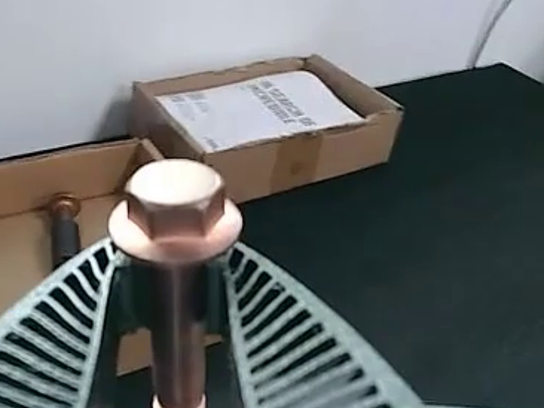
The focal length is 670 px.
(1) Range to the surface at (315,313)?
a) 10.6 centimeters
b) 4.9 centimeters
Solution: a)
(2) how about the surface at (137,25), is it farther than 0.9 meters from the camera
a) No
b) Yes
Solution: a)
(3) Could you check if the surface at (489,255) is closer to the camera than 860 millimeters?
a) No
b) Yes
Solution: b)
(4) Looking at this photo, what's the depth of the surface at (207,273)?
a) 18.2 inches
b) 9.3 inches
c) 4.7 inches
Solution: c)
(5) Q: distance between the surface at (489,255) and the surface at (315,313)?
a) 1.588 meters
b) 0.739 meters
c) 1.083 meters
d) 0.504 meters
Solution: d)
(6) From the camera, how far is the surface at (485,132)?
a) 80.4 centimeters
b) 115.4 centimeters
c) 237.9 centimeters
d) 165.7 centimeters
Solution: a)
